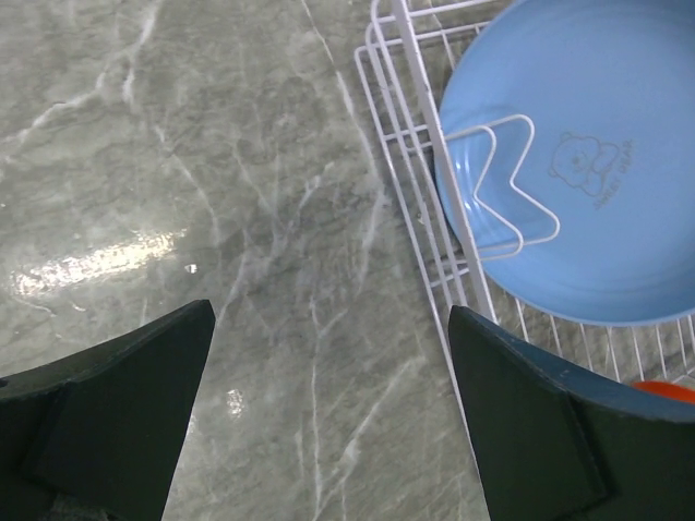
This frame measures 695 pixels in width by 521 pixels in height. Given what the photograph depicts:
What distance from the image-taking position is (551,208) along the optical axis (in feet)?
0.926

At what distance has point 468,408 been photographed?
0.412 ft

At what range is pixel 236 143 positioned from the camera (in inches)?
11.33

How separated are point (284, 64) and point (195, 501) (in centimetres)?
30.6

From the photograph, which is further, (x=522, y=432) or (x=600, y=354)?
(x=600, y=354)

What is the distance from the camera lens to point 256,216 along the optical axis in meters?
0.294

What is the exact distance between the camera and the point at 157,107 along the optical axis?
0.271 meters

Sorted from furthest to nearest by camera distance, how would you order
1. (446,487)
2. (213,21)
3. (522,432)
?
(446,487) → (213,21) → (522,432)

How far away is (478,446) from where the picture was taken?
0.116m

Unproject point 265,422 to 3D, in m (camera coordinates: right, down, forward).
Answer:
(-0.058, 0.114, 0.300)

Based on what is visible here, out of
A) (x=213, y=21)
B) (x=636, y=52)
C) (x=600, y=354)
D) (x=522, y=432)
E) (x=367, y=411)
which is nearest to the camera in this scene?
(x=522, y=432)

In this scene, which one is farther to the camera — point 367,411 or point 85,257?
point 367,411

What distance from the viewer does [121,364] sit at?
9.0cm

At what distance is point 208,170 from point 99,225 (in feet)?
0.246

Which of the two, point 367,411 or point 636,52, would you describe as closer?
point 636,52

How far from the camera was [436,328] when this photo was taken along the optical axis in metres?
0.343

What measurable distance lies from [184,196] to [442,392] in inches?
9.70

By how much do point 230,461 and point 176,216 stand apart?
0.172 meters

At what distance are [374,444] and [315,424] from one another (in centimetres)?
5.2

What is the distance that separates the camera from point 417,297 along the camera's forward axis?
1.103 feet

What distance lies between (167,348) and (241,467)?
22.1 centimetres

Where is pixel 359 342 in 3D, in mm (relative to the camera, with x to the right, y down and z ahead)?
(9, 62, 322)

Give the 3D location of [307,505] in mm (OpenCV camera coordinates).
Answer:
(-30, 181, 312)
